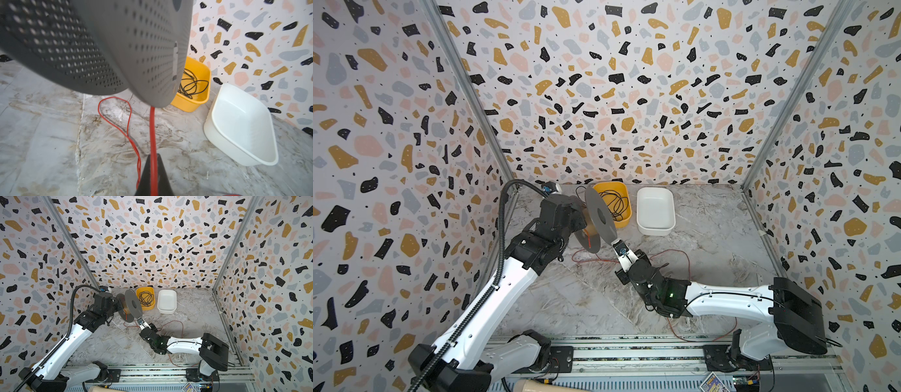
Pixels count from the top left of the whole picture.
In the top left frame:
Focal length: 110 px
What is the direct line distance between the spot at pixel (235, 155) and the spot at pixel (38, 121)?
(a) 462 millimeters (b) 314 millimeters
a

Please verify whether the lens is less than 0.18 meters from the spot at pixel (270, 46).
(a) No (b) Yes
a

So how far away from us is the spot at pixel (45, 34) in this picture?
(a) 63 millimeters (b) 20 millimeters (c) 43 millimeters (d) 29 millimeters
a

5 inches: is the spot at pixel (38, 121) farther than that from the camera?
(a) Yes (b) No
a

